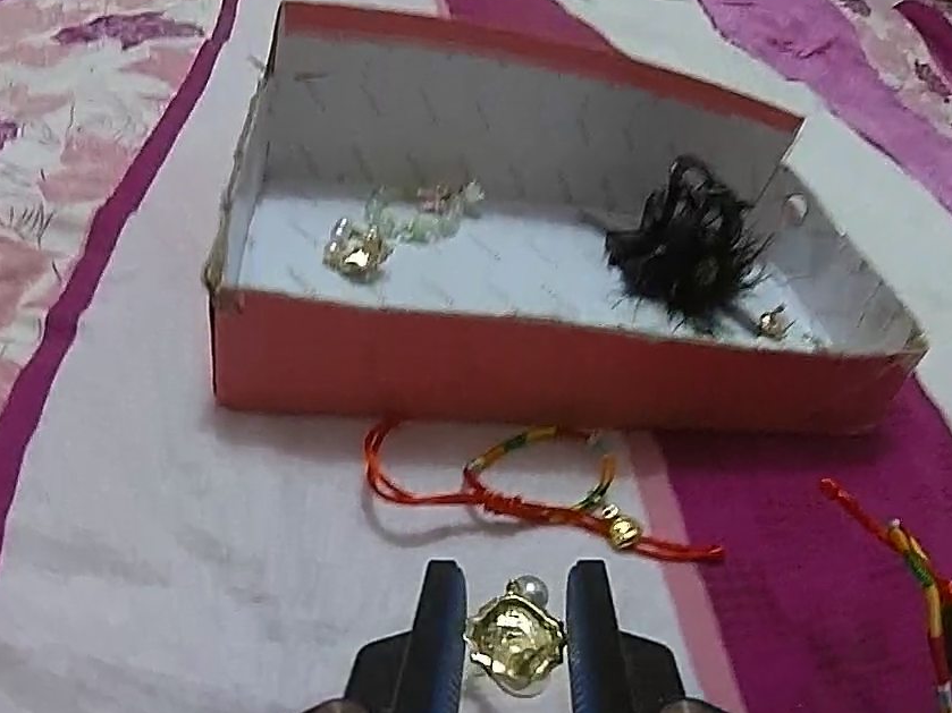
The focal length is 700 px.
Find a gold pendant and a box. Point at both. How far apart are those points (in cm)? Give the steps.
Gold pendant: at (512, 636), depth ≈ 11.8 cm
Box: at (506, 319), depth ≈ 19.3 cm
Offset in the image plane ≈ 6.5 cm
Depth offset = 19.3 - 11.8 = 7.5 cm
Straight-line distance = √(offset in the image plane² + depth offset²) = √(6.5² + 7.5²) = 9.9 cm
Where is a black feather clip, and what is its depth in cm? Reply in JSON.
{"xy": [689, 257], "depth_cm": 30.3}
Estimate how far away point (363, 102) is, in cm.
29.4
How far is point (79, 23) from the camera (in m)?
0.417
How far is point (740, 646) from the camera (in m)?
0.190
